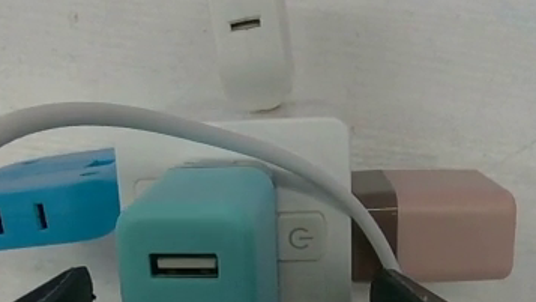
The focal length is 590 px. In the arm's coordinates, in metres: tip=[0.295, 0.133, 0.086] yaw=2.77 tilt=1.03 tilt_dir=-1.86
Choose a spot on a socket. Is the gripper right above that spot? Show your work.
Socket: at (311, 227)
Spot straight below the gripper: (230, 284)
Gap right in the picture ~ 0.021 m
Gap up in the picture ~ 0.015 m
Picture right, in the arm's axes = (cos(yaw), sin(yaw)) = (cos(2.77), sin(2.77)) = (-0.932, 0.363)
Picture up, in the arm's axes = (-sin(yaw), cos(yaw)) = (-0.363, -0.932)
Move = gap right * picture right + gap up * picture up = 0.021 * (-0.932, 0.363) + 0.015 * (-0.363, -0.932) = (-0.025, -0.006) m
Target = tip + move = (0.295, 0.133) + (-0.025, -0.006) = (0.270, 0.127) m
Length of the move = sqrt((-0.025)**2 + (-0.006)**2) = 0.026 m
Lined up (within 0.02 m)? 0.026 >= 0.02, so no
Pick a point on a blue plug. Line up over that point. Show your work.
Blue plug: at (48, 200)
Spot straight below the gripper: (230, 284)
Gap right in the picture ~ -0.048 m
Gap up in the picture ~ 0.022 m
Picture right, in the arm's axes = (cos(yaw), sin(yaw)) = (cos(2.77), sin(2.77)) = (-0.932, 0.363)
Picture up, in the arm's axes = (-sin(yaw), cos(yaw)) = (-0.363, -0.932)
Move = gap right * picture right + gap up * picture up = -0.048 * (-0.932, 0.363) + 0.022 * (-0.363, -0.932) = (0.037, -0.038) m
Target = tip + move = (0.295, 0.133) + (0.037, -0.038) = (0.332, 0.095) m
Length of the move = sqrt(0.037**2 + (-0.038)**2) = 0.053 m
Already lined up (within 0.02 m)? 0.053 >= 0.02, so no
